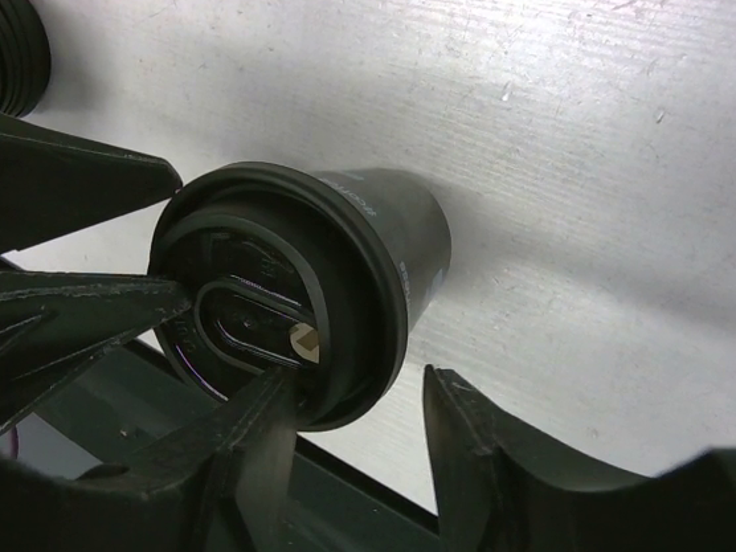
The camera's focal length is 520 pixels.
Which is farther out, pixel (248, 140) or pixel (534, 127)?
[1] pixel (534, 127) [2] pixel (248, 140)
2

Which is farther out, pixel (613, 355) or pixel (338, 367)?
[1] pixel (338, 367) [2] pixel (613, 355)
2

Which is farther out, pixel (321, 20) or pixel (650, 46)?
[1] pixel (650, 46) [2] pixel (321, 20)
2

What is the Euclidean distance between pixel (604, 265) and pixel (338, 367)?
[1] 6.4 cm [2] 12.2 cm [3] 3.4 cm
2

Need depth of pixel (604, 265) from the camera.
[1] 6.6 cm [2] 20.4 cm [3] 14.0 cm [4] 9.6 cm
2

